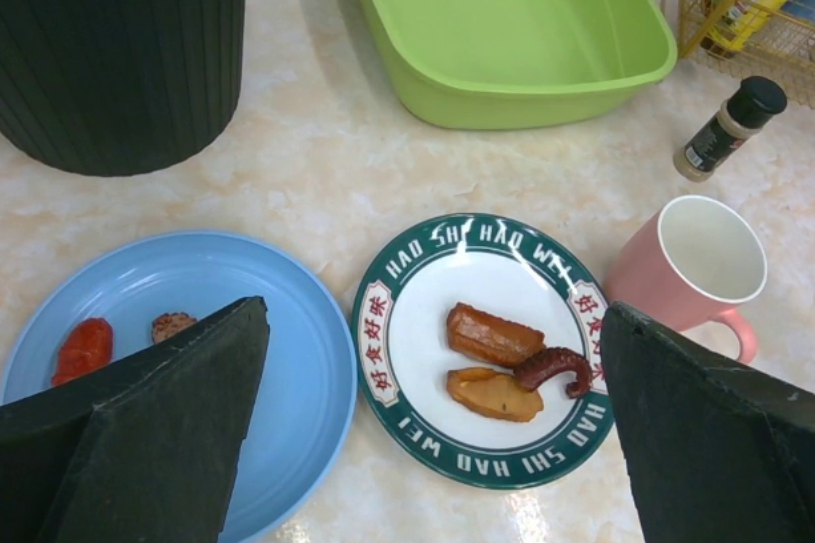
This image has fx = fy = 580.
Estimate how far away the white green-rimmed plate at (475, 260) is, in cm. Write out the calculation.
Physical span ≈ 19.5 cm
Edge pixels: (472, 215), (488, 487)
Apparent span = √((488 − 472)² + (487 − 215)²) = 272 px
Depth = focal length × physical span / apparent span = 580 × 19.5 / 272 = 41.6 cm
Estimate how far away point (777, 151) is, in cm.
60.8
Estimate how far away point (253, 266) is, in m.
0.394
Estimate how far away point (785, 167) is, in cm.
59.9
